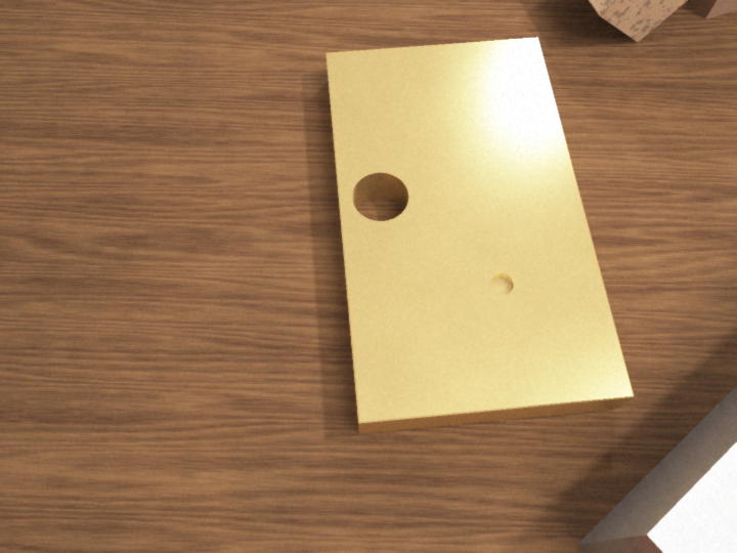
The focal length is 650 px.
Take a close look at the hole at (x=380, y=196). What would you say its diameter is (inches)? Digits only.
1
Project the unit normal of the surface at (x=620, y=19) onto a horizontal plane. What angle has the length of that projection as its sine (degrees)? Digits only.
90
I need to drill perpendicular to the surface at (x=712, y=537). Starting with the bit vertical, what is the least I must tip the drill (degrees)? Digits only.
0
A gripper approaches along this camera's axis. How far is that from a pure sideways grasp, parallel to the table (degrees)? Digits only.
66
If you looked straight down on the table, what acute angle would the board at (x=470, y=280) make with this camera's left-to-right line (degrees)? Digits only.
85
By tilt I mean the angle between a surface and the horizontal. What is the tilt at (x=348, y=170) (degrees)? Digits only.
0
